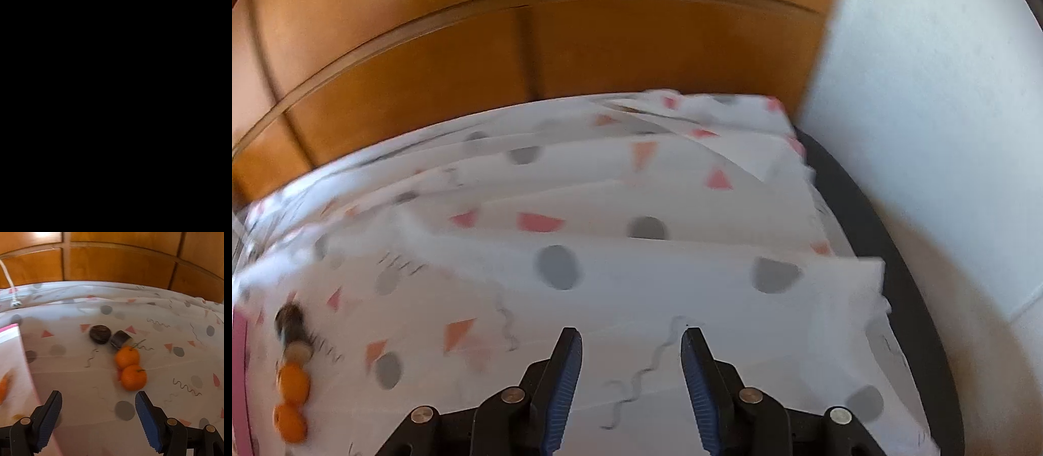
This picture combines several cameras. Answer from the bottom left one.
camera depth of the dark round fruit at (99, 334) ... 27 cm
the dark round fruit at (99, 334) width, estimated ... 4 cm
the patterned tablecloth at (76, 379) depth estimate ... 22 cm
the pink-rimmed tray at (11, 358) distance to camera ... 22 cm
